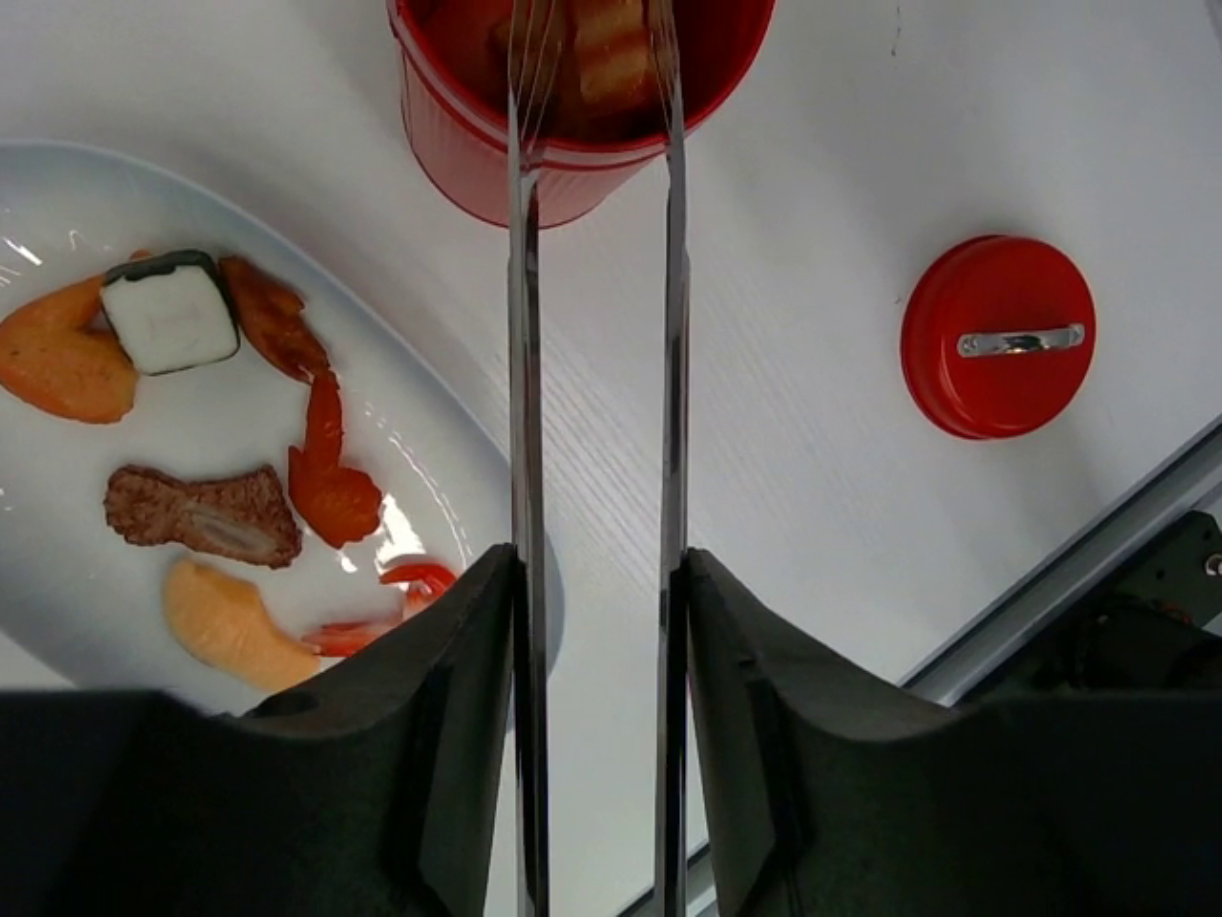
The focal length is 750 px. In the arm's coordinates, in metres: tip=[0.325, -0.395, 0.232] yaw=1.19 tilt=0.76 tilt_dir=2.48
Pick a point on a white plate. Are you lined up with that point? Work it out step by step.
White plate: at (79, 205)
Spot straight below the gripper: (499, 446)
Error right in the picture ≈ -0.162 m
Error up in the picture ≈ 0.098 m
Picture right, in the arm's axes = (cos(yaw), sin(yaw)) = (cos(1.19), sin(1.19)) = (0.372, 0.928)
Picture up, in the arm's axes = (-sin(yaw), cos(yaw)) = (-0.928, 0.372)
Move = error right × picture right + error up × picture up = -0.162 × (0.372, 0.928) + 0.098 × (-0.928, 0.372) = (-0.151, -0.114) m
New position = tip + move = (0.325, -0.395) + (-0.151, -0.114) = (0.174, -0.509) m
Length of the move = √((-0.151)² + (-0.114)²) = 0.189 m
Lined up (within 0.02 m)? 0.189 ≥ 0.02, so no
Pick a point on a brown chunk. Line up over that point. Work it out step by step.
Brown chunk: at (231, 516)
Spot straight below the gripper: (499, 446)
Error right in the picture ≈ -0.115 m
Error up in the picture ≈ -0.029 m
Picture right, in the arm's axes = (cos(yaw), sin(yaw)) = (cos(1.19), sin(1.19)) = (0.372, 0.928)
Picture up, in the arm's axes = (-sin(yaw), cos(yaw)) = (-0.928, 0.372)
Move = error right × picture right + error up × picture up = -0.115 × (0.372, 0.928) + (-0.029) × (-0.928, 0.372) = (-0.016, -0.118) m
New position = tip + move = (0.325, -0.395) + (-0.016, -0.118) = (0.309, -0.513) m
Length of the move = √((-0.016)² + (-0.118)²) = 0.119 m
Lined up before moving (within 0.02 m)? 0.119 ≥ 0.02, so no
